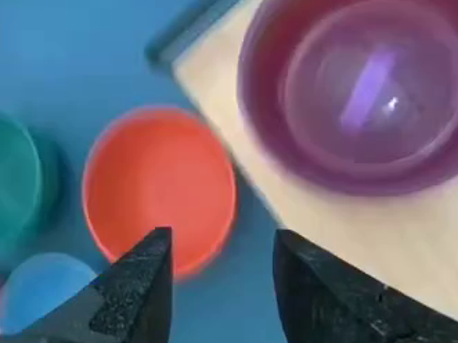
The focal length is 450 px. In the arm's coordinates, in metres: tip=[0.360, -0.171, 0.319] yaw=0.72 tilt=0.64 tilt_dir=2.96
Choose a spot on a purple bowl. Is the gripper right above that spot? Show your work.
Purple bowl: pixel (385, 58)
Where the gripper would land: (341, 231)
Offset right in the picture ≈ 0.041 m
Offset up in the picture ≈ 0.093 m
Picture right, in the arm's axes = (cos(yaw), sin(yaw)) = (cos(0.72), sin(0.72)) = (0.752, 0.659)
Picture up, in the arm's axes = (-sin(yaw), cos(yaw)) = (-0.659, 0.752)
Move = offset right × picture right + offset up × picture up = 0.041 × (0.752, 0.659) + 0.093 × (-0.659, 0.752) = (-0.030, 0.097) m
New position = tip + move = (0.360, -0.171) + (-0.030, 0.097) = (0.330, -0.074) m
Length of the move = √((-0.030)² + 0.097²) = 0.102 m
Lined up (within 0.02 m)? 0.102 ≥ 0.02, so no
